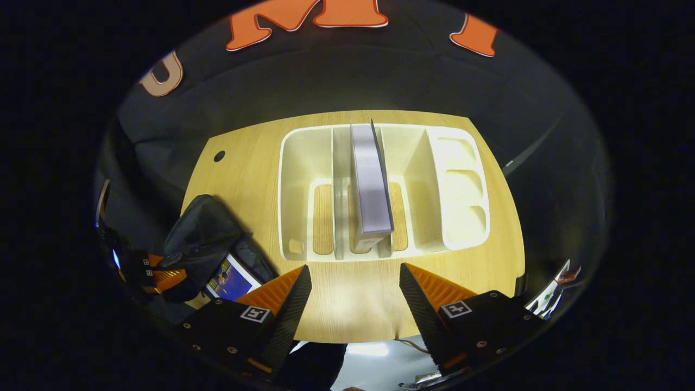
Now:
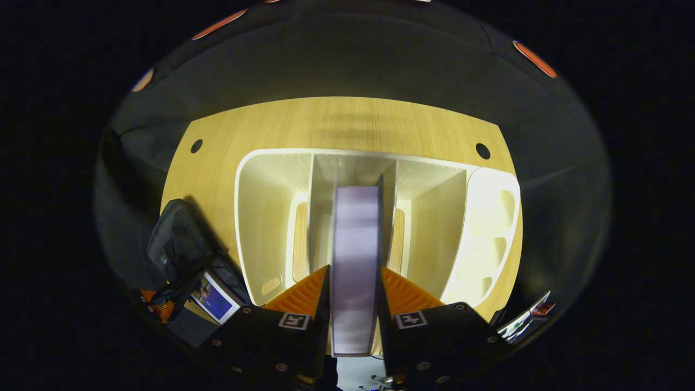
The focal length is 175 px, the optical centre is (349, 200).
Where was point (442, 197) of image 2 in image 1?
[420, 157]
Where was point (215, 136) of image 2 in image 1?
[237, 147]
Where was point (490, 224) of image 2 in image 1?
[458, 163]
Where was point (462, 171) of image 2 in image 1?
[424, 132]
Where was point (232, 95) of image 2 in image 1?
[251, 113]
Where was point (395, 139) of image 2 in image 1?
hidden
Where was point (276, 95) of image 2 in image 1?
[288, 113]
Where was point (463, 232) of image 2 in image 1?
[437, 166]
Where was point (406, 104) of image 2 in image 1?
[389, 112]
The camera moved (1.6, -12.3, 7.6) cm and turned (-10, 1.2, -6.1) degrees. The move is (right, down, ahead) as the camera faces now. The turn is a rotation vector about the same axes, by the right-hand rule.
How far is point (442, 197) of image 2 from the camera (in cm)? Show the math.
Match in image 1: (420, 157)
Lens distortion: too large to triangulate
Depth by eye ≈ 20.4 cm
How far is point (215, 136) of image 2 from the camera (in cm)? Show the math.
Match in image 1: (237, 147)
Lens distortion: too large to triangulate
Depth by eye ≈ 36.5 cm
